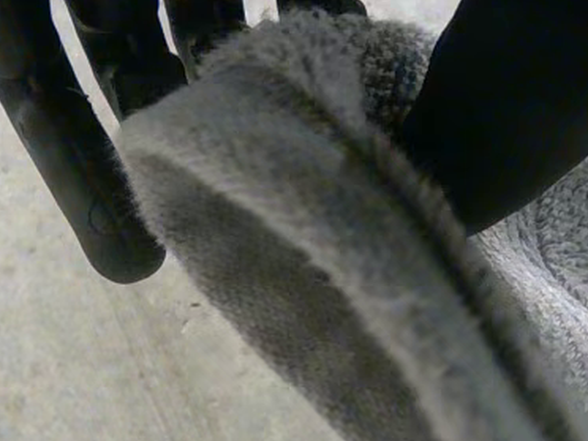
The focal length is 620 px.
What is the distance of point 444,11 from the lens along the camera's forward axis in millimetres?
1002

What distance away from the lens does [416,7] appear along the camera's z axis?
0.983 metres

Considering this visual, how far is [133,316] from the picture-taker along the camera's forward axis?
0.681m

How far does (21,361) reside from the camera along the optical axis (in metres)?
0.625

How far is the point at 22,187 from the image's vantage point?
2.238ft

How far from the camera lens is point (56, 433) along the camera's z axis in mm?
615

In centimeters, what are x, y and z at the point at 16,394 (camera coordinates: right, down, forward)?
(-28.2, 17.7, 61.4)

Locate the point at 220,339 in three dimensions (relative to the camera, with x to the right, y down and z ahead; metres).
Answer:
(-0.085, 0.137, 0.708)

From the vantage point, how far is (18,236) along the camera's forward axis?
66.4 cm

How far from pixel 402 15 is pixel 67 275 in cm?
62.8

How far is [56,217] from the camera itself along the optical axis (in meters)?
0.685

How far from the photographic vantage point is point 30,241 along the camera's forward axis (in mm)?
667

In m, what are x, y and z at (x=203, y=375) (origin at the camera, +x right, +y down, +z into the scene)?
(-0.102, 0.175, 0.688)
